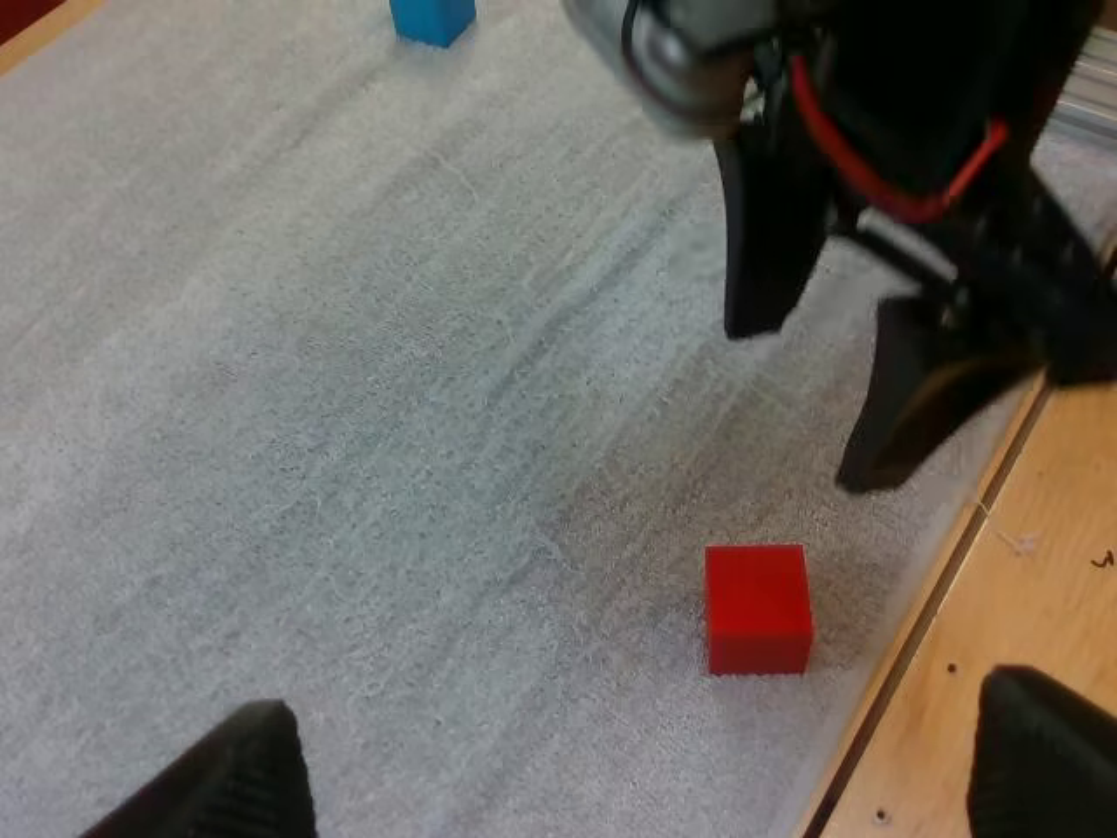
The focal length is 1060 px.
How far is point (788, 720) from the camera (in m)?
0.431
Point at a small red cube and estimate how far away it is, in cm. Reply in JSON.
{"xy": [758, 601], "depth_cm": 41.9}
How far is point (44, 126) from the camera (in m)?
0.685
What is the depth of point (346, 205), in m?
0.623
